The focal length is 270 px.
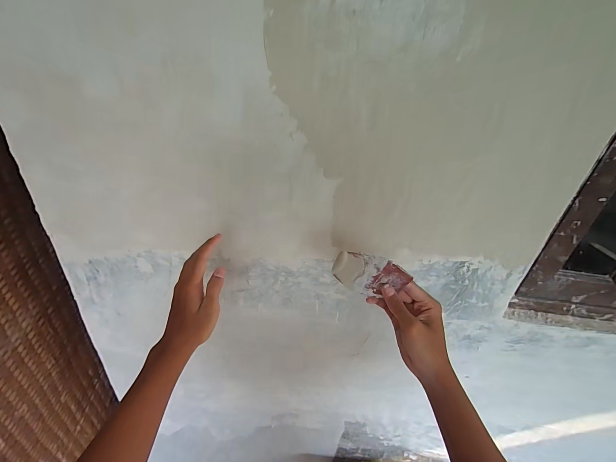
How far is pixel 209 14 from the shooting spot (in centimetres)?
34.2

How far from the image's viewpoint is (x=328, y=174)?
435 mm

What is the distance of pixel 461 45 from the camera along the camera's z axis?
0.339m

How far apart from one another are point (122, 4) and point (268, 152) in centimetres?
24.6

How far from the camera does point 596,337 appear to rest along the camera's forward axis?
1.787ft

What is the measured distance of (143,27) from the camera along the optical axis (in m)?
0.351

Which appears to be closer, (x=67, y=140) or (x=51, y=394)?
(x=67, y=140)

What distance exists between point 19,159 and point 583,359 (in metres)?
1.151

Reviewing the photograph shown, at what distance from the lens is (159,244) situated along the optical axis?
20.57 inches

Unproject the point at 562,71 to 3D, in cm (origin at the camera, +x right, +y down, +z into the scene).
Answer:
(31.9, -20.1, 34.4)

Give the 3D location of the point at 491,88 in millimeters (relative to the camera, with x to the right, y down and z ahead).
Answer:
(240, -187, 360)

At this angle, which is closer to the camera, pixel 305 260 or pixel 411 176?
pixel 411 176

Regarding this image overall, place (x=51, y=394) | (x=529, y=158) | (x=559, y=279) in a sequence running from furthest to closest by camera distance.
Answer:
(x=51, y=394) > (x=559, y=279) > (x=529, y=158)

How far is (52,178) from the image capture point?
464 millimetres

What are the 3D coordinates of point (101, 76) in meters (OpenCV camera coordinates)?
(-0.287, -0.215, 0.381)

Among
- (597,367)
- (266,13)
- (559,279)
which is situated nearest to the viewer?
(266,13)

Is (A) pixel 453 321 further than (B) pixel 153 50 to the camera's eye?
Yes

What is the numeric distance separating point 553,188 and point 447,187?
158 mm

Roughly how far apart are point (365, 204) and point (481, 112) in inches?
7.89

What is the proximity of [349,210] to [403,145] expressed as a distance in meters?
0.131

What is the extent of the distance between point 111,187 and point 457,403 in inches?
23.49

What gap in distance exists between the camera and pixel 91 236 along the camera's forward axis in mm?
517

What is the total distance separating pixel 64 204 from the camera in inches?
19.31
